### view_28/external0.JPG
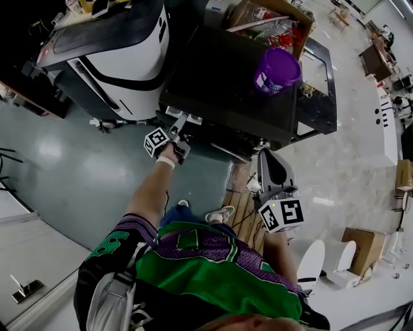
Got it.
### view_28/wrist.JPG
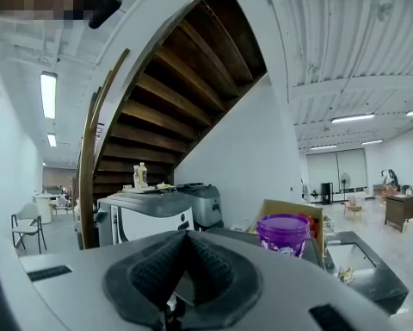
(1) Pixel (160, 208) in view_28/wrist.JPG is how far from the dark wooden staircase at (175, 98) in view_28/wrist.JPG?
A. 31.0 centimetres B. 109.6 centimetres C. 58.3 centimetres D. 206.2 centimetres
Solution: B. 109.6 centimetres
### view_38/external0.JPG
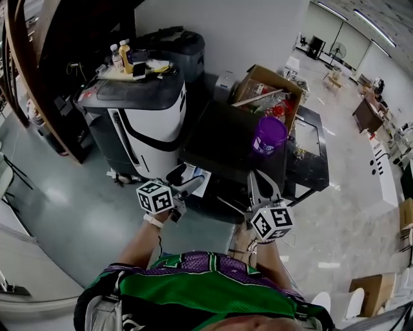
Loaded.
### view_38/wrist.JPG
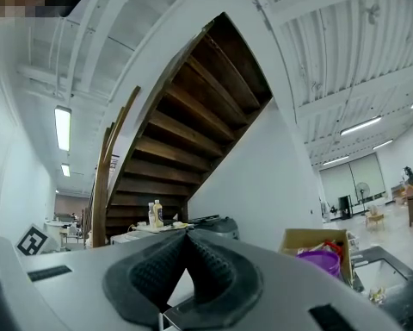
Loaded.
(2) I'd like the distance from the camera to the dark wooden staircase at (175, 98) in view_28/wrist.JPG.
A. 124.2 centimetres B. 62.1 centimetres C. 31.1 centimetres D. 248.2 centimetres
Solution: A. 124.2 centimetres
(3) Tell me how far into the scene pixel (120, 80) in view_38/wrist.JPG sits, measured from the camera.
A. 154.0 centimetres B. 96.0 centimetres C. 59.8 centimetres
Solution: B. 96.0 centimetres
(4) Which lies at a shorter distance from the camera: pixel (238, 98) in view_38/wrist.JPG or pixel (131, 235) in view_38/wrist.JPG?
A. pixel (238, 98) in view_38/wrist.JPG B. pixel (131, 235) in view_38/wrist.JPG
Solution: B. pixel (131, 235) in view_38/wrist.JPG
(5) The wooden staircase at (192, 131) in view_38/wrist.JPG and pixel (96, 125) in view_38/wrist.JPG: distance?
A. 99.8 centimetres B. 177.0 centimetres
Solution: B. 177.0 centimetres
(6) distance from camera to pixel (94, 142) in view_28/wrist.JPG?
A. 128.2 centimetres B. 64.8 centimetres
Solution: A. 128.2 centimetres
